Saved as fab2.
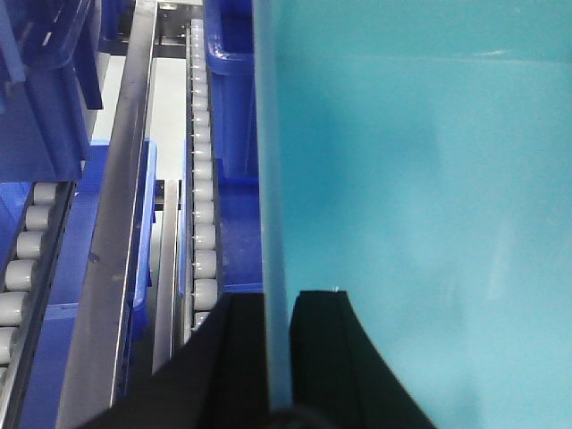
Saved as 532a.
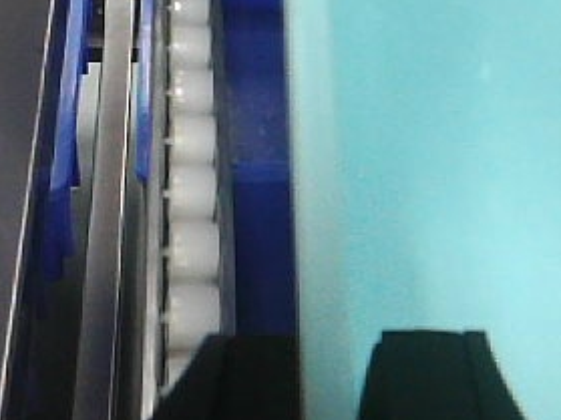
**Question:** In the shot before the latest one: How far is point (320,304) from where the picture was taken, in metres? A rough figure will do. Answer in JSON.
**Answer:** {"estimate_m": 0.10}

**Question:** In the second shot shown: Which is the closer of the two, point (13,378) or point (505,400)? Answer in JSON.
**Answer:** {"estimate": "point (505,400)"}

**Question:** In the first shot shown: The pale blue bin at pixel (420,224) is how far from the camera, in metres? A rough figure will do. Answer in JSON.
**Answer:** {"estimate_m": 0.21}

